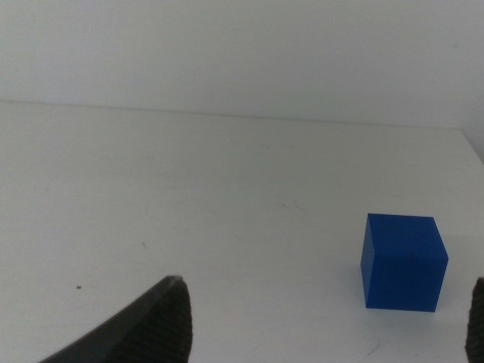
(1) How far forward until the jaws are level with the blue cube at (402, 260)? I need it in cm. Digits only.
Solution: 17.7
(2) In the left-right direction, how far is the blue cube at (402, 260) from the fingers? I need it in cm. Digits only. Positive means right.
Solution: 5.7
